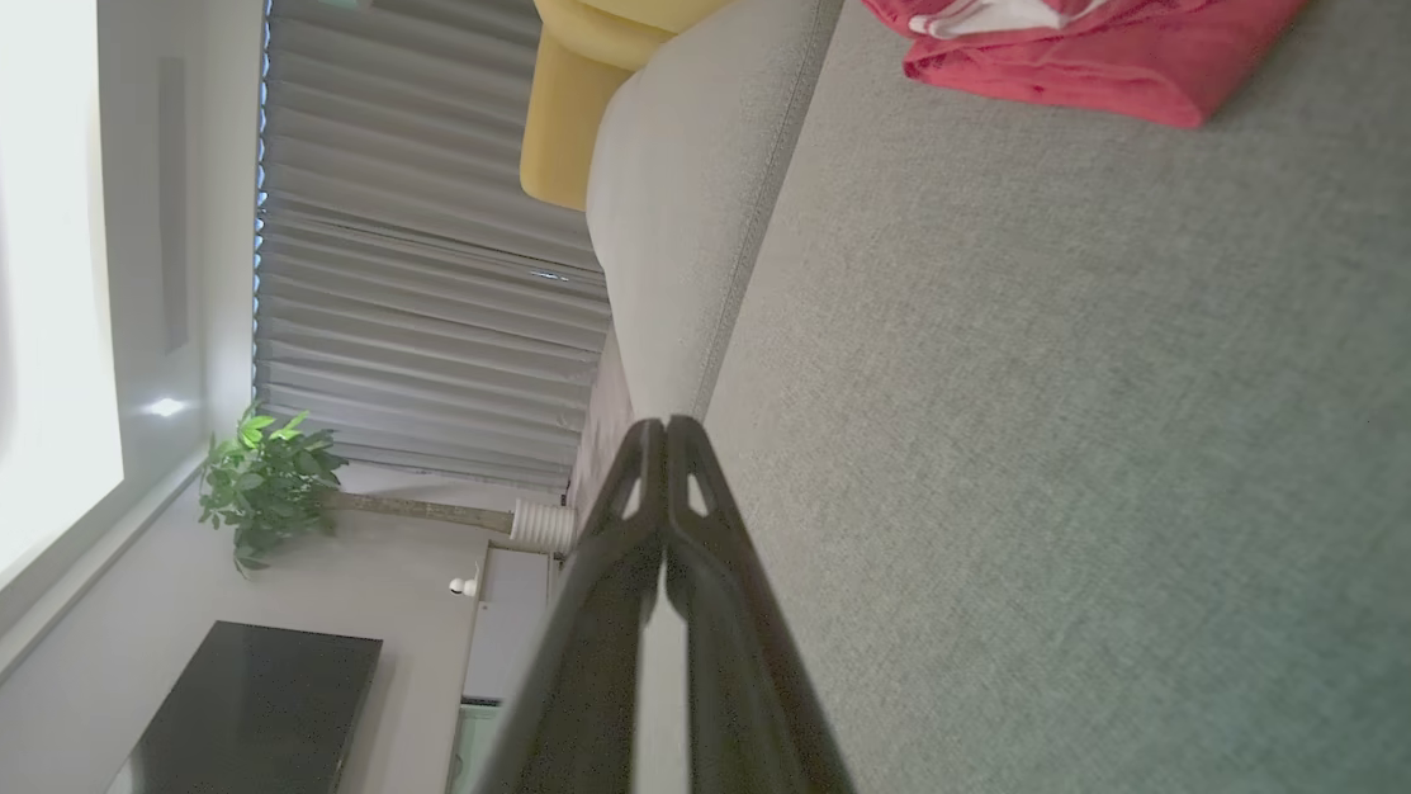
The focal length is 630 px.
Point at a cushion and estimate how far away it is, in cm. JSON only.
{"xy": [700, 208], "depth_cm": 61.8}
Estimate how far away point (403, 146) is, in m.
3.356
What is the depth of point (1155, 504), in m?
0.125
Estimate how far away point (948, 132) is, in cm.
21.3
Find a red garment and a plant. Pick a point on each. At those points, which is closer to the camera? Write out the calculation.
Red garment: at (1150, 60), depth ~ 12.8 cm
Plant: at (266, 487), depth ~ 312.7 cm
Compare the depths: 12.8 < 312.7
Closer: red garment
